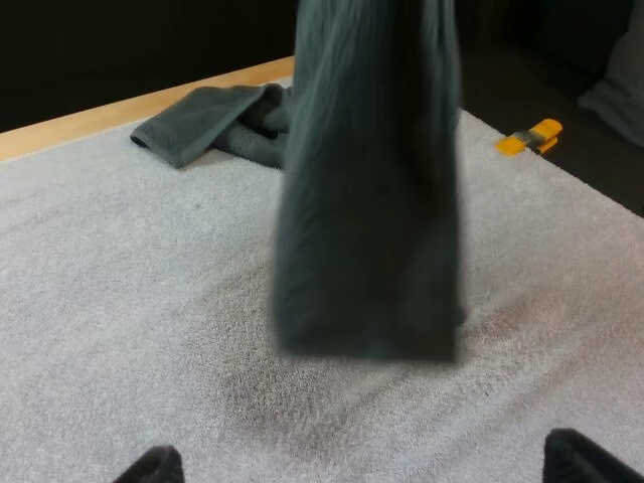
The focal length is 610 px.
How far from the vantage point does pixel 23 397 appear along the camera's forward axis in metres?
0.414

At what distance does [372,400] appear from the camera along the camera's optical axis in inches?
17.68

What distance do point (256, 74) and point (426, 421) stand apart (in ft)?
1.755

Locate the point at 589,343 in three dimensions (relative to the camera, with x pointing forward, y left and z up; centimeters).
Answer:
(52.6, -21.8, -7.8)

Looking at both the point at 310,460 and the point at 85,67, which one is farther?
the point at 85,67

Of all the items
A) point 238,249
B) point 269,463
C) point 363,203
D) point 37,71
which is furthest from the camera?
point 37,71

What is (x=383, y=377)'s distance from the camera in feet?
1.520

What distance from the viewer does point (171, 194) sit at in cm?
58.8

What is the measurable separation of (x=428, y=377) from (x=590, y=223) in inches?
11.27

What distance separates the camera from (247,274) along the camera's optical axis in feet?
1.699

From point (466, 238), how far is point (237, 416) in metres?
0.290

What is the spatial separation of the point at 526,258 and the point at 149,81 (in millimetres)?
540

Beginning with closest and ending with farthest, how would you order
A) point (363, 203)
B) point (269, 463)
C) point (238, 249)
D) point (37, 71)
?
point (363, 203), point (269, 463), point (238, 249), point (37, 71)

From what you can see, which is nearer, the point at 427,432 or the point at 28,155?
the point at 427,432

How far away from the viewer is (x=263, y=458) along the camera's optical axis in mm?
410

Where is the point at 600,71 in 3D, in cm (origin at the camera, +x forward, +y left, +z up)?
(110.5, -47.7, 32.2)

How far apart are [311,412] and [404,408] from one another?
0.069 m

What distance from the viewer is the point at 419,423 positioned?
0.445 metres

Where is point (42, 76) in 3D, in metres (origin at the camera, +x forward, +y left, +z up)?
(0.738, 0.347, 0.210)

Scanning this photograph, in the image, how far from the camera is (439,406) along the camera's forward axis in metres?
0.457

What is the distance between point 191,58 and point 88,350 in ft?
1.744

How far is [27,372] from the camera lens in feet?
1.402

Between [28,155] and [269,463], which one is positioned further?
[28,155]
